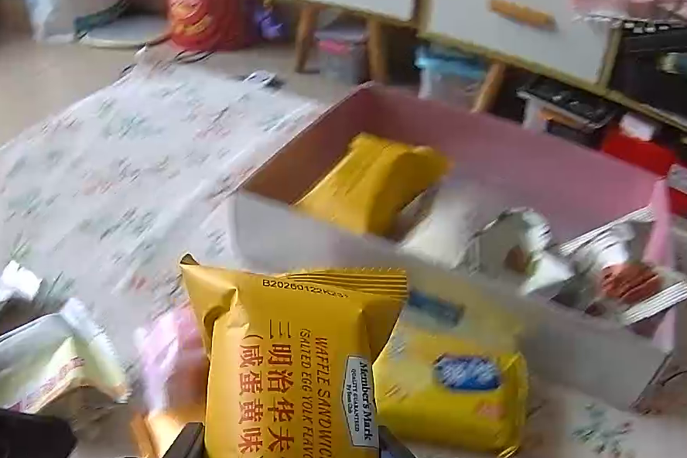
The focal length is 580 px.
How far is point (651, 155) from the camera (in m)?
0.949
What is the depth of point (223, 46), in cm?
140.1
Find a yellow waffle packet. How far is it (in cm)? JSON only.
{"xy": [457, 390], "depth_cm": 24.9}
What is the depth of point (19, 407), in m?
0.180
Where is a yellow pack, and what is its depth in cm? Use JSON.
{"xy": [380, 177], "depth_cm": 33.2}
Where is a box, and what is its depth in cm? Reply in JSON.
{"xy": [582, 191], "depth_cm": 39.3}
